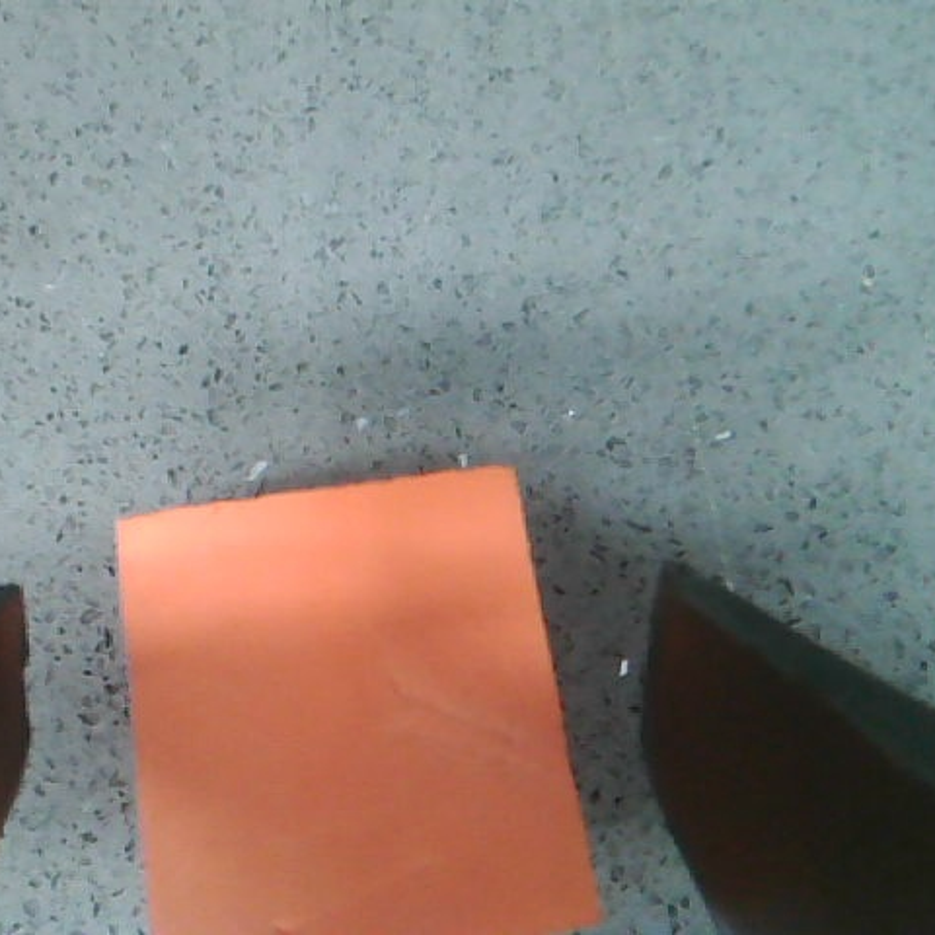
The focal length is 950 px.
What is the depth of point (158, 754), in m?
0.129
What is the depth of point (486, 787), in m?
0.128
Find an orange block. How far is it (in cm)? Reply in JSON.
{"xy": [355, 758], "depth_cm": 12.9}
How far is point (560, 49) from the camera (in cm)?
23.5
